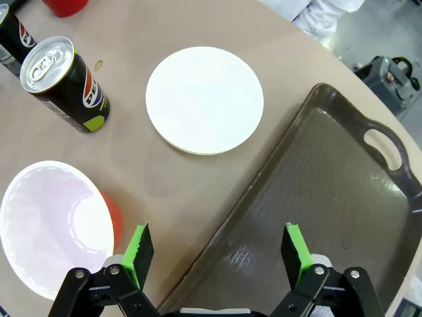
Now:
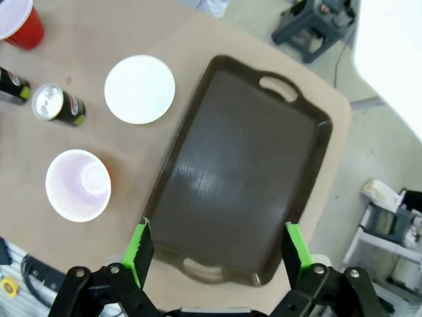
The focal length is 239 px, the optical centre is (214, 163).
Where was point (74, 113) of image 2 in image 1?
[87, 105]
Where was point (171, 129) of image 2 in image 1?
[238, 177]
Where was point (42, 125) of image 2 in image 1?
[42, 117]
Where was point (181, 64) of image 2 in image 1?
[268, 85]
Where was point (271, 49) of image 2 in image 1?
[375, 97]
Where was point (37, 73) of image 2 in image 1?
hidden
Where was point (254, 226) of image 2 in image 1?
out of view
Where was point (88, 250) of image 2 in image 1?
out of view
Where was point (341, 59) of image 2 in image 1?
hidden
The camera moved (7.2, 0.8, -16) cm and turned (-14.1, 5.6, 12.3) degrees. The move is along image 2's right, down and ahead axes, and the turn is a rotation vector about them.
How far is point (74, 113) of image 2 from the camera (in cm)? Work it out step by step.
Match in image 1: (87, 105)
Lens distortion: too large to triangulate
Depth ≈ 32.3 cm
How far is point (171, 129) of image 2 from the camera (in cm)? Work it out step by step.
Match in image 1: (238, 177)
Lens distortion: small
With the camera's turn undone = (238, 177) rotated by (14.1, -5.6, -12.3) degrees = (211, 115)
Shift in x = 211 - 171 = 40 px
Pixels from centre = 211 - 214 = -3 px
Depth = (focal length * move right - pixels from centre * move ahead) / shift = (239 * 7.2 - (-3) * (-16)) / 40 = (1720.8 - 48) / 40 = 1672.8 / 40 = 41.8 cm
